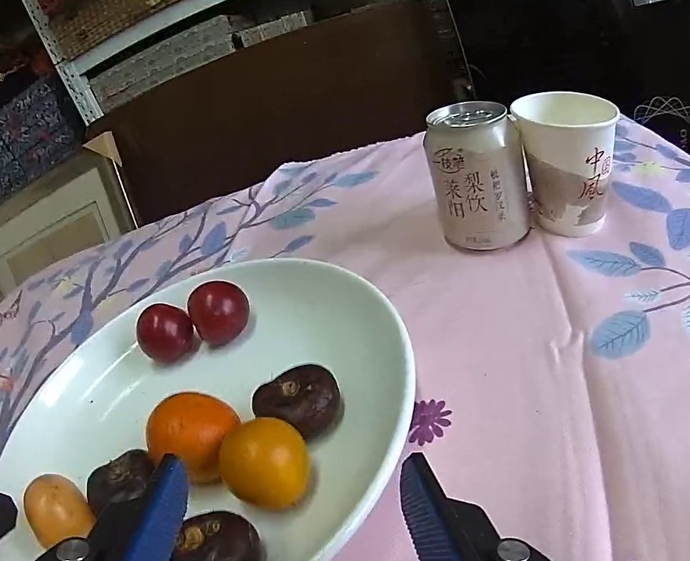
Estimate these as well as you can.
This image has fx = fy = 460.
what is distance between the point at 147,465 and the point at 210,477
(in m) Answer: 0.036 m or so.
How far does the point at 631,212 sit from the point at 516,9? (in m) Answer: Just about 0.737 m.
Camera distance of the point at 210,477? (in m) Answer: 0.187 m from the camera.
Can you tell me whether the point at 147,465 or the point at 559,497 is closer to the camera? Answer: Pretty sure it's the point at 559,497.
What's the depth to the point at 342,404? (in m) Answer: Roughly 0.219 m.
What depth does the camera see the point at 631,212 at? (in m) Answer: The depth is 0.279 m.
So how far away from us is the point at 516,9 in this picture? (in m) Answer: Somewhere near 0.779 m.
